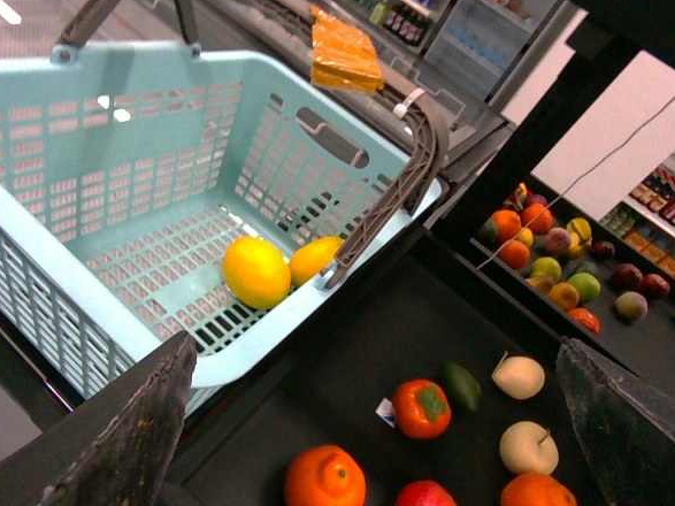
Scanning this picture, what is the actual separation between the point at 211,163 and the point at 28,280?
334 mm

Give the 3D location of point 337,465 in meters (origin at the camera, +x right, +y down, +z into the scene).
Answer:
(0.000, 0.223, 0.480)

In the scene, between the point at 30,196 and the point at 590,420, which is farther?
the point at 30,196

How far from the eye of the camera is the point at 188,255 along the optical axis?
0.514 m

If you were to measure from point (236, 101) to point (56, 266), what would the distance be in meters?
0.359

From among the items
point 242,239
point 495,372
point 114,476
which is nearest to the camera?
point 114,476

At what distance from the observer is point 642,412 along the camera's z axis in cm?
7.5

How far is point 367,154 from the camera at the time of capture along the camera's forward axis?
0.511 metres

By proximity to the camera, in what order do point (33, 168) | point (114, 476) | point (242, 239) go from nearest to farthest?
point (114, 476)
point (33, 168)
point (242, 239)

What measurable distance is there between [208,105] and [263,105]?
6.8 centimetres

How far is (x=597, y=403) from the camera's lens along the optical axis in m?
0.083

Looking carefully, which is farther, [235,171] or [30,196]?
[235,171]

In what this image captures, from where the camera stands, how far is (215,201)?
598 millimetres

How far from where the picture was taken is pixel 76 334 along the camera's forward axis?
0.259 meters

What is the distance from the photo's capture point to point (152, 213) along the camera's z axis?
1.737 ft

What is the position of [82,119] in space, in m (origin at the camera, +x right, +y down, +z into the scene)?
(-0.215, -0.113, 0.382)

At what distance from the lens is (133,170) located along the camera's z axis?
469mm

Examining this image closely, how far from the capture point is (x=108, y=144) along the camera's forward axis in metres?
0.422

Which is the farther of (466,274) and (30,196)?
(466,274)

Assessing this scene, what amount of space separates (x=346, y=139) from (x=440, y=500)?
43.4 cm

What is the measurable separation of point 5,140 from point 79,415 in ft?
1.168

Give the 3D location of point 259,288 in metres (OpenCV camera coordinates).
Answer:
(-0.082, 0.037, 0.484)

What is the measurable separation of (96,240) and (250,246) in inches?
6.21
